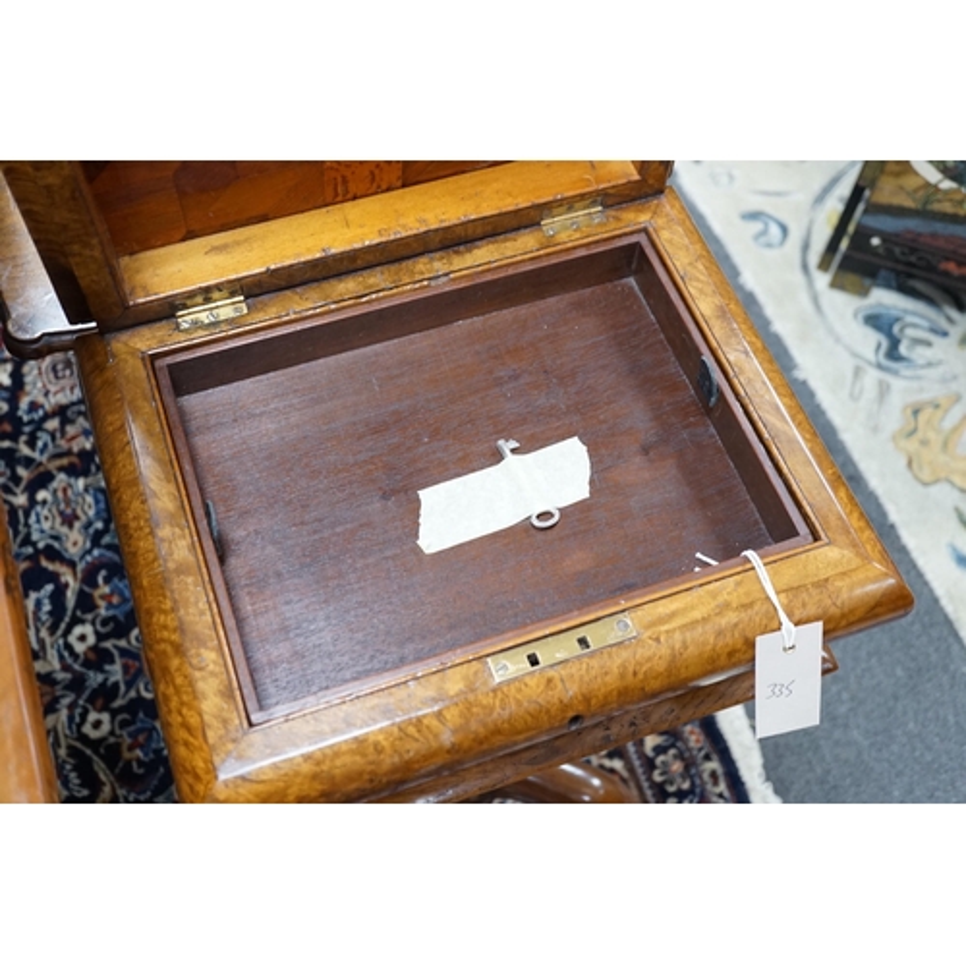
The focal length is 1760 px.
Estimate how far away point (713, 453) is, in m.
0.980
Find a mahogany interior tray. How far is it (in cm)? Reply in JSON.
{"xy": [439, 418], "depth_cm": 99.1}
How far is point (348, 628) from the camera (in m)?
0.921
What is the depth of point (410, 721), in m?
0.849
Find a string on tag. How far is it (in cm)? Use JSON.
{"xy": [773, 599], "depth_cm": 88.5}
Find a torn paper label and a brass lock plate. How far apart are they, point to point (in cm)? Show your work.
Torn paper label: at (503, 493), depth: about 96.5 cm
Brass lock plate: at (563, 646), depth: about 86.9 cm
Gap across the image: about 8.0 cm
Depth gap = 96.5 - 86.9 = 9.6 cm
Total distance = sqrt(gap across the image^2 + depth gap^2) = sqrt(8.0^2 + 9.6^2) = 12.5 cm
